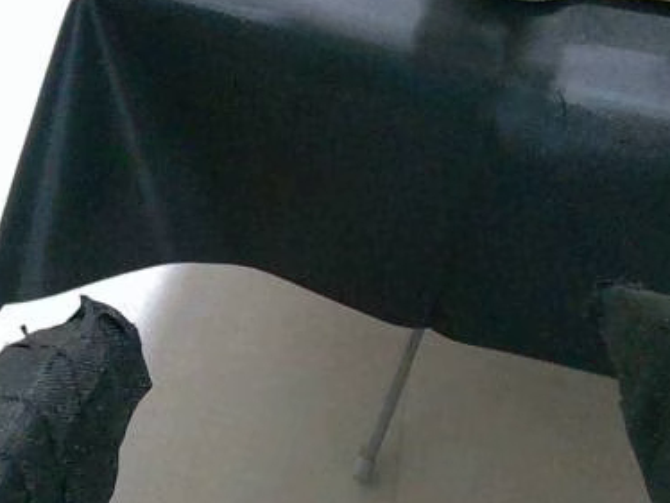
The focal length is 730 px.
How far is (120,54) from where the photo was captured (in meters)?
0.276

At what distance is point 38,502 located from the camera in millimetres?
69

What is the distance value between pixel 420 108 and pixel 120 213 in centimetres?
13.6

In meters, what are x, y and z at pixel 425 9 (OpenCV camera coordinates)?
(0.035, -0.093, 0.285)

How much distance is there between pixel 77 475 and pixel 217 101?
221 millimetres

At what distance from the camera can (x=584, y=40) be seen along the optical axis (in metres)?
0.279

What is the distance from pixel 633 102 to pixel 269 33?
0.426ft

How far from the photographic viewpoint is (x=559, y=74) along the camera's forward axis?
26.3 cm

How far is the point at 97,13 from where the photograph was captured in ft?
0.889

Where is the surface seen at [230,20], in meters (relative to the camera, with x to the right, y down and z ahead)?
(-0.038, -0.084, 0.269)

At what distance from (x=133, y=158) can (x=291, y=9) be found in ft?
0.288

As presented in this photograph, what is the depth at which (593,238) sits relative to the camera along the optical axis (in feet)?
0.906

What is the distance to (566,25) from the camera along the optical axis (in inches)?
11.20

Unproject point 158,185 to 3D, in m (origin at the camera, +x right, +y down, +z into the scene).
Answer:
(-0.075, -0.027, 0.311)

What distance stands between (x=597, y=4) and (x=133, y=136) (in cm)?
19.3

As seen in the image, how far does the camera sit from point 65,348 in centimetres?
8.4

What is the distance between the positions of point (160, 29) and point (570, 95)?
0.149 meters

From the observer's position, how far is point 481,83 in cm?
25.7
